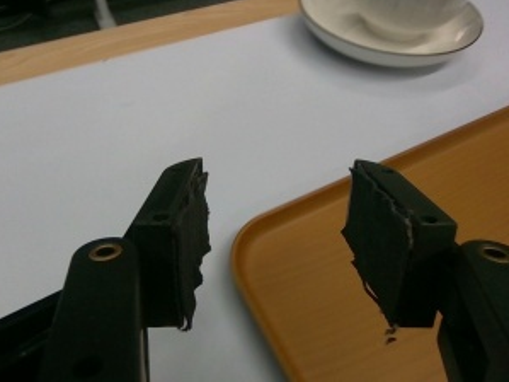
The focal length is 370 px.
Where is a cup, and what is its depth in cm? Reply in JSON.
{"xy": [407, 2], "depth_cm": 31.6}
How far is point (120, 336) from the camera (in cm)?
5.2
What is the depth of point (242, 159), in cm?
27.6
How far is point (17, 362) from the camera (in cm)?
6.1
